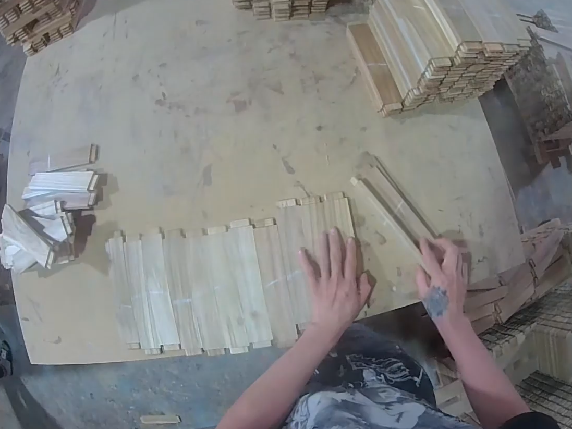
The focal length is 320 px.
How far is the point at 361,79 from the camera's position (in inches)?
25.26

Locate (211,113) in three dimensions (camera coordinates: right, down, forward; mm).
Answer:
(-158, -209, 635)

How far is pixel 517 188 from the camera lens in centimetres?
147.5

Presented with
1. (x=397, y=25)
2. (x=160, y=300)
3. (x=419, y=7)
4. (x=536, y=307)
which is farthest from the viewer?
(x=536, y=307)

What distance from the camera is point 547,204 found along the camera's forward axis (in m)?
1.441

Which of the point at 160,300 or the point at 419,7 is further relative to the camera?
the point at 160,300

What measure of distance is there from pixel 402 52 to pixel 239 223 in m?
0.450

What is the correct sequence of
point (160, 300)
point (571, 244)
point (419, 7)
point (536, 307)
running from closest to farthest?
point (419, 7) < point (160, 300) < point (571, 244) < point (536, 307)

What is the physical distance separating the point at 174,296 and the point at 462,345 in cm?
52.4

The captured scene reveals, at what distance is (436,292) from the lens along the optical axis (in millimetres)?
489

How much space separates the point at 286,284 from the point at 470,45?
0.529 m

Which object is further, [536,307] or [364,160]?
[536,307]

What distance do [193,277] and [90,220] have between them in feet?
0.906

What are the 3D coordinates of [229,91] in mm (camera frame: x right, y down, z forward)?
(-126, -261, 643)

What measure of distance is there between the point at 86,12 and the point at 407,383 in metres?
1.219

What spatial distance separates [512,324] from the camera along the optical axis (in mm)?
1151

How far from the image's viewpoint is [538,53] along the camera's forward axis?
1139mm

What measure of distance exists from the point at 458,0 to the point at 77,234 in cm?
89.2

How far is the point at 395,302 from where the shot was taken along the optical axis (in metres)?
0.575

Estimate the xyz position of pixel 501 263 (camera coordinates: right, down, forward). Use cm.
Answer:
(46.7, 11.0, 58.1)

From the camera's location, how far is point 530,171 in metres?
1.432

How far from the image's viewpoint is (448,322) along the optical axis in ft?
1.552
